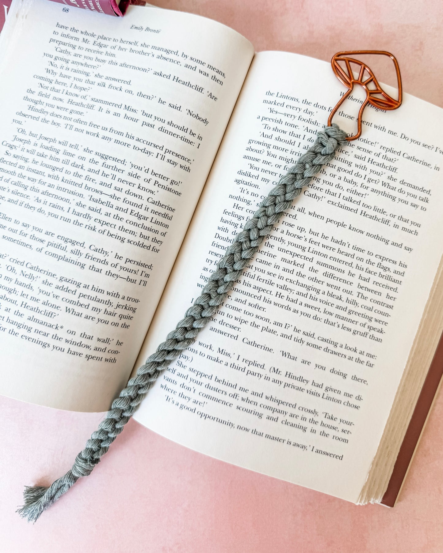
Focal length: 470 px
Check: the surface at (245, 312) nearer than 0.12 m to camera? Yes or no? no
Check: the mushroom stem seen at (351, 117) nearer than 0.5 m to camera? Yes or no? yes
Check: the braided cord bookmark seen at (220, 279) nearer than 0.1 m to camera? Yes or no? no
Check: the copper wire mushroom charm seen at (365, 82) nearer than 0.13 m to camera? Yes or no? no
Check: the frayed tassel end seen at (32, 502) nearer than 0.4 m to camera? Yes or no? yes
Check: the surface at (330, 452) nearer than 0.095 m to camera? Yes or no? no
